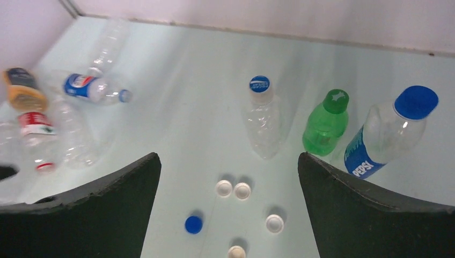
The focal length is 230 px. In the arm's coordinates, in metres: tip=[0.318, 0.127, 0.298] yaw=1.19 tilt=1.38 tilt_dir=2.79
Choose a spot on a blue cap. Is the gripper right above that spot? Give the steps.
Blue cap: pixel (416, 102)
Where the gripper would land: (256, 218)
Offset right in the picture ≈ 0.171 m
Offset up in the picture ≈ 0.070 m
Picture right, in the arm's axes = (cos(yaw), sin(yaw)) = (cos(1.19), sin(1.19)) = (0.372, 0.928)
Picture up, in the arm's axes = (-sin(yaw), cos(yaw)) = (-0.928, 0.372)
Move = offset right * picture right + offset up * picture up = 0.171 * (0.372, 0.928) + 0.070 * (-0.928, 0.372) = (-0.001, 0.185) m
Target = tip + move = (0.318, 0.127) + (-0.001, 0.185) = (0.317, 0.312) m
Distance to move = sqrt((-0.001)^2 + 0.185^2) = 0.185 m
Lined up (within 0.02 m)? 0.185 >= 0.02, so no
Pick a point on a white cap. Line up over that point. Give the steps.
White cap: pixel (273, 220)
Where the gripper would land: (256, 218)
Offset right in the picture ≈ 0.030 m
Offset up in the picture ≈ -0.005 m
Picture right, in the arm's axes = (cos(yaw), sin(yaw)) = (cos(1.19), sin(1.19)) = (0.372, 0.928)
Picture up, in the arm's axes = (-sin(yaw), cos(yaw)) = (-0.928, 0.372)
Move = offset right * picture right + offset up * picture up = 0.030 * (0.372, 0.928) + (-0.005) * (-0.928, 0.372) = (0.016, 0.026) m
Target = tip + move = (0.318, 0.127) + (0.016, 0.026) = (0.334, 0.153) m
Distance to move = sqrt(0.016^2 + 0.026^2) = 0.031 m
Already lined up (within 0.02 m)? 0.031 >= 0.02, so no
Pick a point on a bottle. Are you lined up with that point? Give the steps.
Bottle: pixel (327, 119)
Where the gripper would land: (256, 218)
Offset right in the picture ≈ 0.119 m
Offset up in the picture ≈ 0.115 m
Picture right, in the arm's axes = (cos(yaw), sin(yaw)) = (cos(1.19), sin(1.19)) = (0.372, 0.928)
Picture up, in the arm's axes = (-sin(yaw), cos(yaw)) = (-0.928, 0.372)
Move = offset right * picture right + offset up * picture up = 0.119 * (0.372, 0.928) + 0.115 * (-0.928, 0.372) = (-0.062, 0.153) m
Target = tip + move = (0.318, 0.127) + (-0.062, 0.153) = (0.256, 0.280) m
Distance to move = sqrt((-0.062)^2 + 0.153^2) = 0.165 m
Lined up (within 0.02 m)? 0.165 >= 0.02, so no
